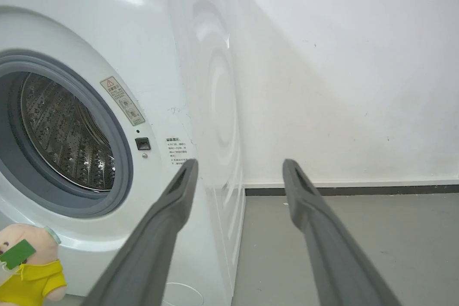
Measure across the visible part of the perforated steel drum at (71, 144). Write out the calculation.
Real size ~ 29.9 cm
Edges: (26, 77), (102, 191)
Size in the image = sqrt((102 - 26)**2 + (191 - 77)**2) = 137 px
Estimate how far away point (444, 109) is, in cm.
71.9
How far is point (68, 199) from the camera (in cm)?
49.3
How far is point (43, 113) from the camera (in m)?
0.503
